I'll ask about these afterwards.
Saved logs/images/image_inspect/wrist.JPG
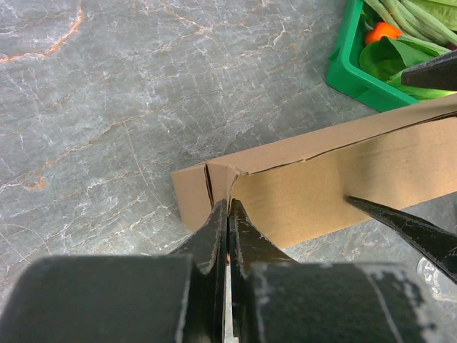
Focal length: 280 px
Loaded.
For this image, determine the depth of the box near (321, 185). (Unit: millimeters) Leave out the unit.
182
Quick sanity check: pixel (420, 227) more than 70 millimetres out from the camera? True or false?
True.
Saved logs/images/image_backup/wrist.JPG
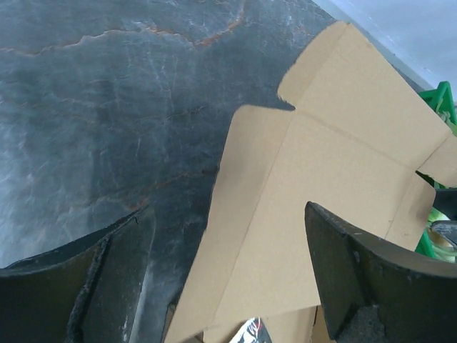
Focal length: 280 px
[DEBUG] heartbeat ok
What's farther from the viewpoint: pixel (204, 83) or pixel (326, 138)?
pixel (204, 83)
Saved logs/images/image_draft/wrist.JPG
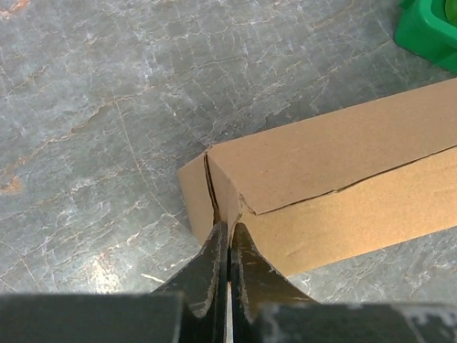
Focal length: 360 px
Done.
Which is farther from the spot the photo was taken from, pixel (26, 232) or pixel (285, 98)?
pixel (285, 98)
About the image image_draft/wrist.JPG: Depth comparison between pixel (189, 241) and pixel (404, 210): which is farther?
pixel (189, 241)
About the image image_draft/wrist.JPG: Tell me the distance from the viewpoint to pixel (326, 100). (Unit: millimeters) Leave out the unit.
367
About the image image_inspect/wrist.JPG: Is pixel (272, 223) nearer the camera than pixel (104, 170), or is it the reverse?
pixel (272, 223)
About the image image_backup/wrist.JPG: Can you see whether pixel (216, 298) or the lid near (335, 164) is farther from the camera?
lid near (335, 164)
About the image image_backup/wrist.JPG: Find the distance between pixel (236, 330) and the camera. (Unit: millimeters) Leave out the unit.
322
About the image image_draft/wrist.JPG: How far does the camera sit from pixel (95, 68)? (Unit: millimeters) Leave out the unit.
330
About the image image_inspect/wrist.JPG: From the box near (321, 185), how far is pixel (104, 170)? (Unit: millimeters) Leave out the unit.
249
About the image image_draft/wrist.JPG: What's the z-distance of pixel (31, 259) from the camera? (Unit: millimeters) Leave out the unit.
301
